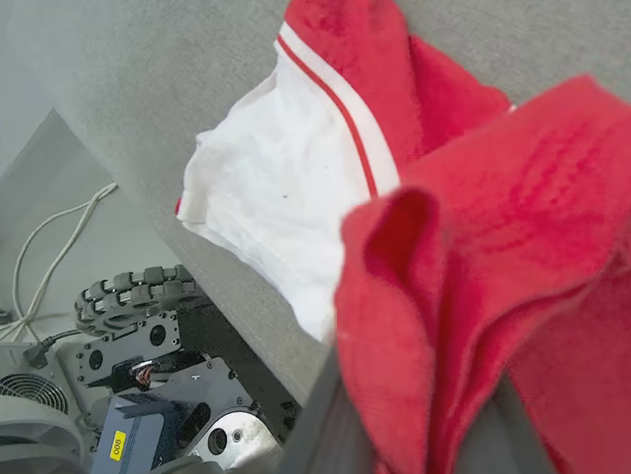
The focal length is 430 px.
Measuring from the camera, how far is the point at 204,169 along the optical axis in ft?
0.856

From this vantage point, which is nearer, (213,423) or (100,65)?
(100,65)

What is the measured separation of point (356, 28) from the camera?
8.89 inches

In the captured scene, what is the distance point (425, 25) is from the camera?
225 mm

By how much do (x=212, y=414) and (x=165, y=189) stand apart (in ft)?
1.189

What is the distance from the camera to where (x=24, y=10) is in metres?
0.479

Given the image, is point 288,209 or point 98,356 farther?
point 98,356

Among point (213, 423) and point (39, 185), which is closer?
point (213, 423)

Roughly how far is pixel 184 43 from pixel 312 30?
0.442 ft

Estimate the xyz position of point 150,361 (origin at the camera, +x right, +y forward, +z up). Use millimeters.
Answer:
(-211, 617, -163)

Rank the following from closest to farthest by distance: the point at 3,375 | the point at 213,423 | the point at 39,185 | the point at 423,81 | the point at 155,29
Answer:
the point at 423,81 → the point at 155,29 → the point at 213,423 → the point at 3,375 → the point at 39,185

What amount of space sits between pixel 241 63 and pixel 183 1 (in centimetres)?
9.1

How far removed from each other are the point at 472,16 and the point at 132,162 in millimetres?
249

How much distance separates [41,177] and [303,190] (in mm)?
1225

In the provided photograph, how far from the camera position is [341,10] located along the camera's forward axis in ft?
0.764

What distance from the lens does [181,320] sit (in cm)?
60.3

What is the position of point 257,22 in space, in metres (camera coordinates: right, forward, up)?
(-0.037, 0.295, 0.141)

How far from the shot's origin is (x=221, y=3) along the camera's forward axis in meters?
0.318

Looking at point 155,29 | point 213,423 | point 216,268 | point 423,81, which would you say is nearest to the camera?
point 423,81

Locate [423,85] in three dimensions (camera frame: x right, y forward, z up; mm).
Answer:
(54, 210, 77)

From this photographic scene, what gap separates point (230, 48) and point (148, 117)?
81 mm

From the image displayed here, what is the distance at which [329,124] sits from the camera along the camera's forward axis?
8.76 inches

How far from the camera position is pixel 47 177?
4.025 ft
